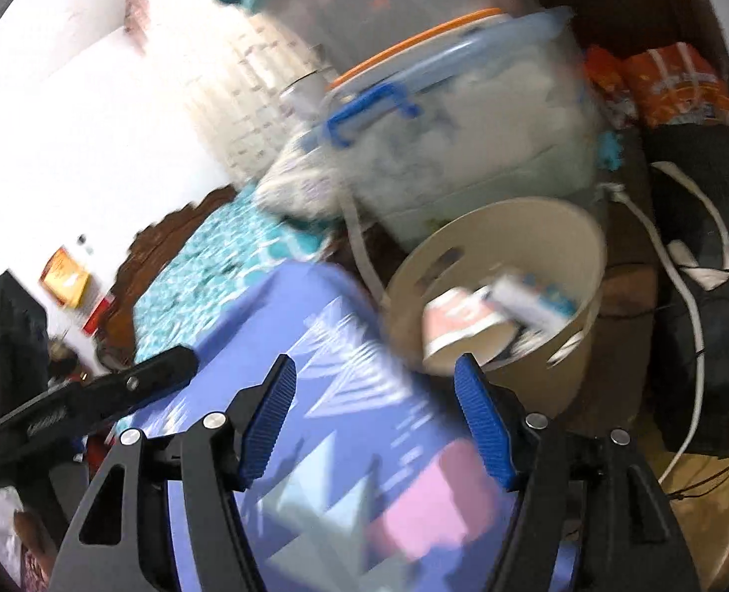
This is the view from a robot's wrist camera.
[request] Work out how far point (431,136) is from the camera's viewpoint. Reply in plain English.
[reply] Close to 1.1 feet.
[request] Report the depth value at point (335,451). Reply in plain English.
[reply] 0.6 feet.
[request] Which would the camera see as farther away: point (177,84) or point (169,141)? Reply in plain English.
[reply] The more distant is point (169,141).
